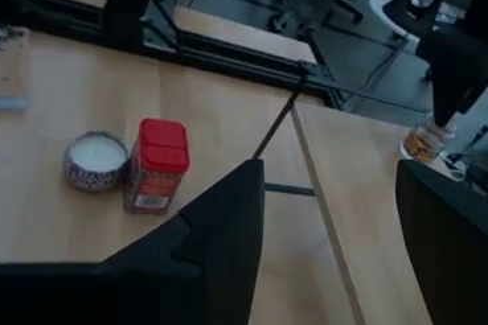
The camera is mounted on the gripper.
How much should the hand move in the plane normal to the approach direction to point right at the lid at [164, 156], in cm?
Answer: It's 13.3 centimetres to the left and 13.6 centimetres down in the gripper's frame.
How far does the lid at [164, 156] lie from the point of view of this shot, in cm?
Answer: Somewhere near 41.3 centimetres.
